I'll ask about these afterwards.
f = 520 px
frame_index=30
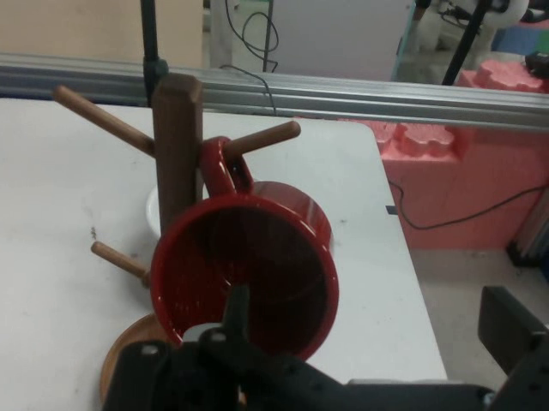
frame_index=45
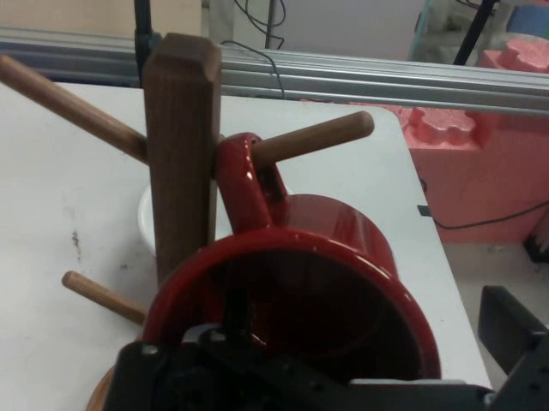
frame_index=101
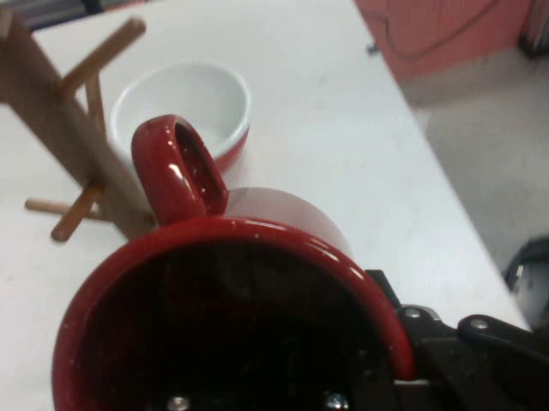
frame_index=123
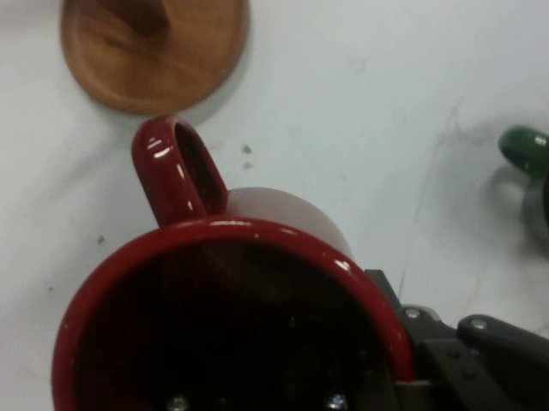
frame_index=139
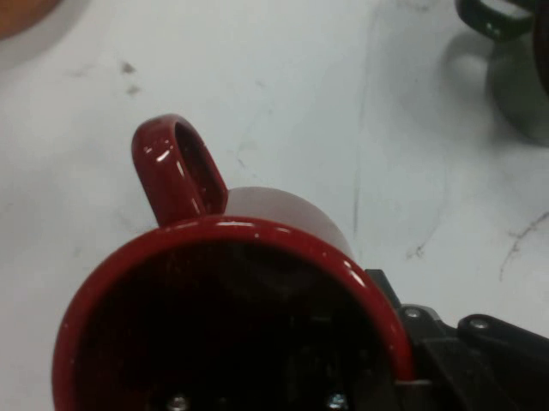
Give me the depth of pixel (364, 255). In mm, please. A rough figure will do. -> 272
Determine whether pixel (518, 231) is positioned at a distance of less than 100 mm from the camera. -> Nope
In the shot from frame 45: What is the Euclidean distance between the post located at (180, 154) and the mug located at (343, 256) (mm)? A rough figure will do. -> 67
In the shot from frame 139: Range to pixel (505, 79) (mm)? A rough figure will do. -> 243
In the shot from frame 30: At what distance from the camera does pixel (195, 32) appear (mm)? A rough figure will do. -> 1032
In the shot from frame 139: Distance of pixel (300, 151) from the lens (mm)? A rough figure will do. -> 271
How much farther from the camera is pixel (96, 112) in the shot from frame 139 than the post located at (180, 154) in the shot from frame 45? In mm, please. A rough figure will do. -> 95
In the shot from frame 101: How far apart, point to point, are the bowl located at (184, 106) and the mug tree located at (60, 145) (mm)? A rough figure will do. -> 315
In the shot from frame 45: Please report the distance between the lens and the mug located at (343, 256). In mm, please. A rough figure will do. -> 165
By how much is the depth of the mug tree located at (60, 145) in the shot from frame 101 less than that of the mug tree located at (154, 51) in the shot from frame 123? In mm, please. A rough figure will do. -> 113
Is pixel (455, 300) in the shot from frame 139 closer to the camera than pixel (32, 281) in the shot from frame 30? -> Yep
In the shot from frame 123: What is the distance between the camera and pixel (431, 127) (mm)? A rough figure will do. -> 342
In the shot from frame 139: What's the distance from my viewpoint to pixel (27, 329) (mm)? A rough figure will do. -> 289
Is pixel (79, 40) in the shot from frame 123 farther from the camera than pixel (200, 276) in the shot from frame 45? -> Yep
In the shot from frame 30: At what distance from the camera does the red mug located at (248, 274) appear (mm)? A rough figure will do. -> 344
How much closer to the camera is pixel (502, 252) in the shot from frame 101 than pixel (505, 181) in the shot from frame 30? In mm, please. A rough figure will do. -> 214
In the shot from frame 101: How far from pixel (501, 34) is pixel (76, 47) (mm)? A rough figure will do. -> 1059
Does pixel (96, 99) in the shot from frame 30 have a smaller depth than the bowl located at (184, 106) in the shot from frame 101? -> Nope
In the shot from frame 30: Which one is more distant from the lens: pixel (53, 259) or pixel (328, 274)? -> pixel (53, 259)
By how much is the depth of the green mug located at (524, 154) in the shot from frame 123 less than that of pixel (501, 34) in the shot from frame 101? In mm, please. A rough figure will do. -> 1018
